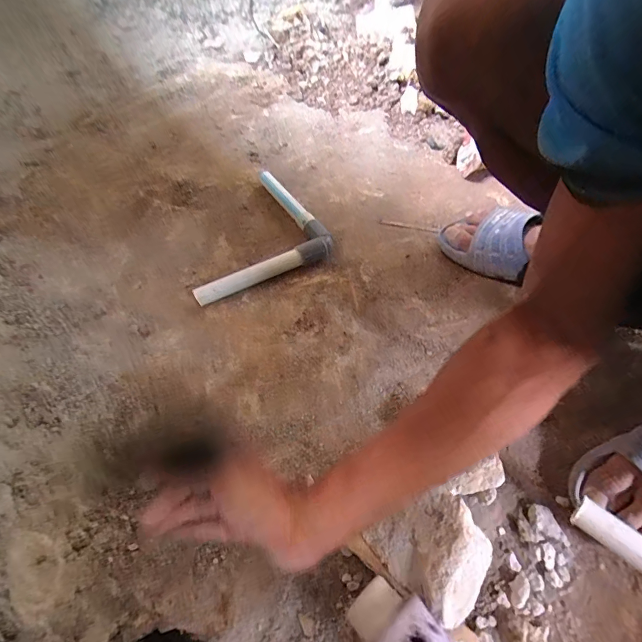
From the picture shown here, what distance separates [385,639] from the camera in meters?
0.264

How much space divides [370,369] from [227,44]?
1.086 m

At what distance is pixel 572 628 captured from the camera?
313mm

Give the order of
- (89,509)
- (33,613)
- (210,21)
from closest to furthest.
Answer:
(33,613)
(89,509)
(210,21)

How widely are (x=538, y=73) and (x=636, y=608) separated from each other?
1.448 ft

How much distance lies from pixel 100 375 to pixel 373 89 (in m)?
0.861

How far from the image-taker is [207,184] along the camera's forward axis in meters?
0.736

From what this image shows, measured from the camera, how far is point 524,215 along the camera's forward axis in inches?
21.29

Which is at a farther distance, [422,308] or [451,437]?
[422,308]

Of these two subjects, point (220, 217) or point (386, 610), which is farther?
point (220, 217)

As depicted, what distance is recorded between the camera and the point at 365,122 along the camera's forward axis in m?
0.856

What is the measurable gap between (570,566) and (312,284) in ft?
1.423

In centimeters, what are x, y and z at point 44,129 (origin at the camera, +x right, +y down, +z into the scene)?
(-66.6, -46.2, 89.6)

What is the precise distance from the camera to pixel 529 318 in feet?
0.931

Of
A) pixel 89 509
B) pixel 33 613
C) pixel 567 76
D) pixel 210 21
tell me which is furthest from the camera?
pixel 210 21

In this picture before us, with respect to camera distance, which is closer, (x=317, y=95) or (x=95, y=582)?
(x=95, y=582)

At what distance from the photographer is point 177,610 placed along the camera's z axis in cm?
32.0

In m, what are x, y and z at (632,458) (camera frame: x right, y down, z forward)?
(0.293, 0.129, 0.350)

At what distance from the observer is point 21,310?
1.727 ft

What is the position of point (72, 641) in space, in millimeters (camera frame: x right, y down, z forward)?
(-183, 236, 274)

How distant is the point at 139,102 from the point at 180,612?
106.0 centimetres

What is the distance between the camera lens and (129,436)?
424mm

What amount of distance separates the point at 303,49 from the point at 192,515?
113.5 centimetres
